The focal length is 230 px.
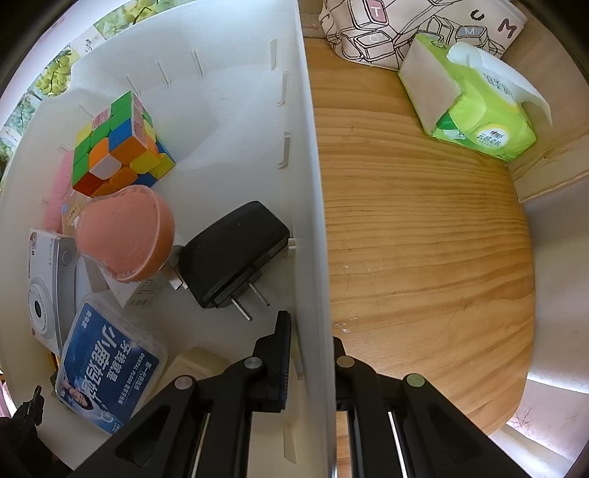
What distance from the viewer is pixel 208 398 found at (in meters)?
0.062

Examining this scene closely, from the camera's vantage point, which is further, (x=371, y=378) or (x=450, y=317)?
(x=450, y=317)

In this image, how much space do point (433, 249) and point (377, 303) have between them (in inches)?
2.68

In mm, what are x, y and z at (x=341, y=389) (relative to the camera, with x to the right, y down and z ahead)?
(16, 47, 69)

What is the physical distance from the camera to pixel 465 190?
0.178 m

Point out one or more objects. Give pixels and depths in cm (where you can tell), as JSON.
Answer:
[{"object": "white plastic bin", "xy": [236, 110], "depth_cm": 16.2}, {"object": "scrambled cube", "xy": [120, 145]}]

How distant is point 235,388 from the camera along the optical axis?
65mm

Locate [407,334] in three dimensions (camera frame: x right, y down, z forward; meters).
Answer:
(0.087, 0.062, 0.153)

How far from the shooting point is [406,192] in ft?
0.564

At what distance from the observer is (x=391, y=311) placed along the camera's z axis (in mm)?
156

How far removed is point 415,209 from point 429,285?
0.211ft

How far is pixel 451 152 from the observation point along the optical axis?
0.185 m

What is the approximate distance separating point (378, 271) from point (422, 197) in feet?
0.262

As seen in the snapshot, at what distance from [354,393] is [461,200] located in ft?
0.680

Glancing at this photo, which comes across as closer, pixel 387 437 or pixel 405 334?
pixel 387 437

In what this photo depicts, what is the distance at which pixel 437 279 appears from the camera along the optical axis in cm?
16.1

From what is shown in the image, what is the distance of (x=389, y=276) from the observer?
160 mm

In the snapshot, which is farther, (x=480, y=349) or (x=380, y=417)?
(x=480, y=349)
